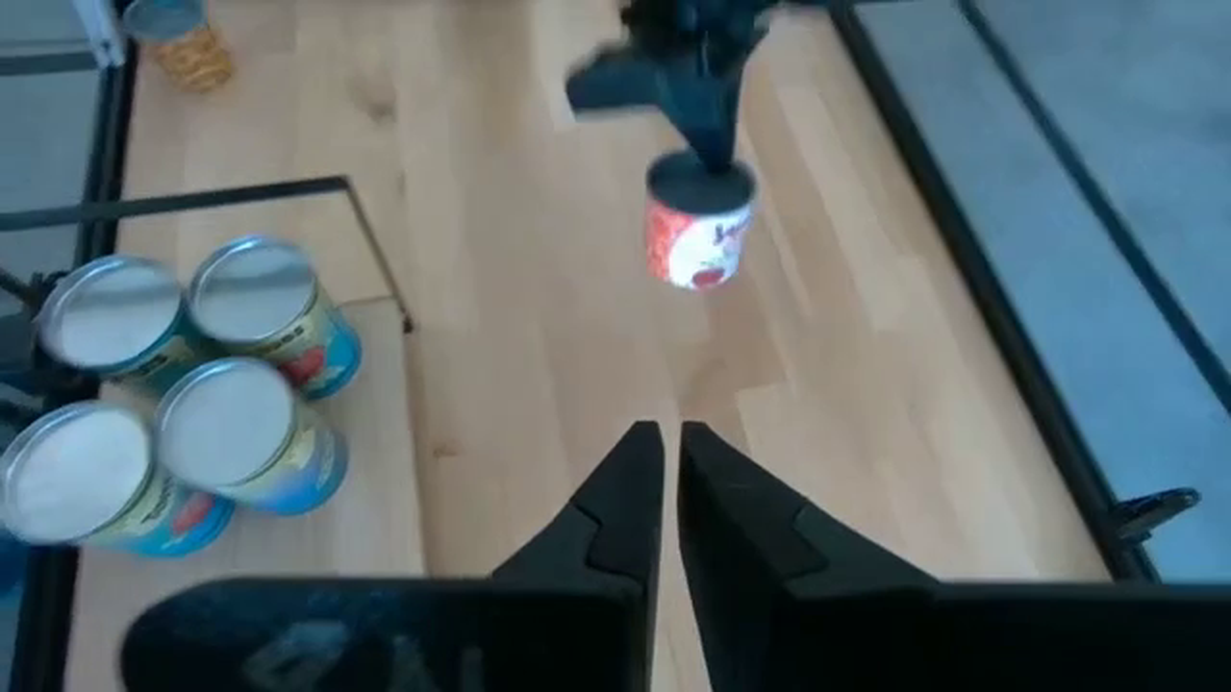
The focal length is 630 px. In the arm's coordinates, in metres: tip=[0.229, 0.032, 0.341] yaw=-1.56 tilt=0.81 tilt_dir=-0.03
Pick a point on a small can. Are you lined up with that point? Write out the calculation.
Small can: at (262, 308)
Where the gripper would land if lowered vertically: (611, 596)
Gap right in the picture ≈ -0.203 m
Gap up in the picture ≈ 0.138 m
Picture right, in the arm's axes = (cos(yaw), sin(yaw)) = (cos(-1.56), sin(-1.56)) = (0.011, -1.000)
Picture up, in the arm's axes = (-sin(yaw), cos(yaw)) = (1.000, 0.011)
Move = gap right * picture right + gap up * picture up = -0.203 * (0.011, -1.000) + 0.138 * (1.000, 0.011) = (0.136, 0.205) m
Target = tip + move = (0.229, 0.032) + (0.136, 0.205) = (0.365, 0.237) m
Distance to move = sqrt(0.136^2 + 0.205^2) = 0.246 m
Lined up (within 0.02 m)? 0.246 >= 0.02, so no
